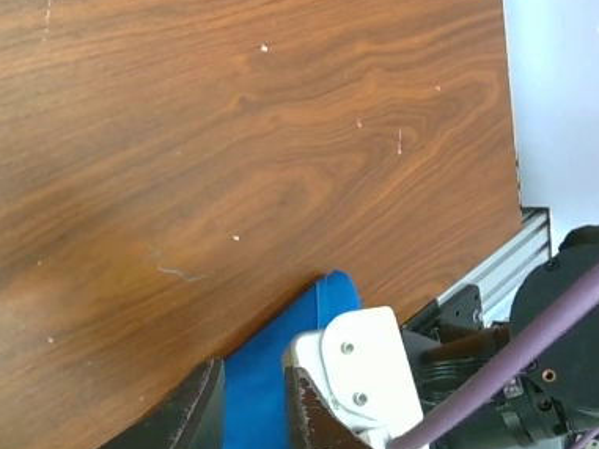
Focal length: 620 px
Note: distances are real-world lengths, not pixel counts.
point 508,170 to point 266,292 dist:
40.5 centimetres
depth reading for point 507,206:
75.7 centimetres
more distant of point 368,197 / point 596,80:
point 596,80
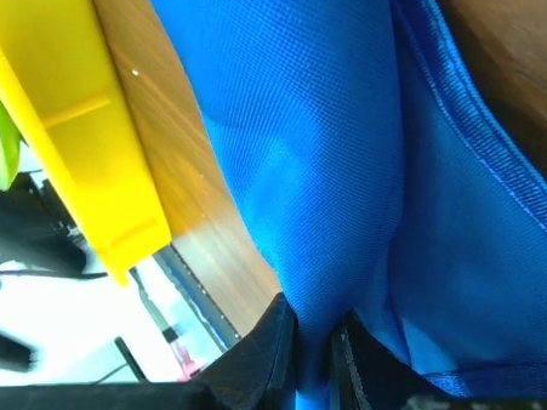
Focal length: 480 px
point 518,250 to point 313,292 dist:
4.3 centimetres
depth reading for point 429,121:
8.7 centimetres
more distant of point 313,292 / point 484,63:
point 313,292
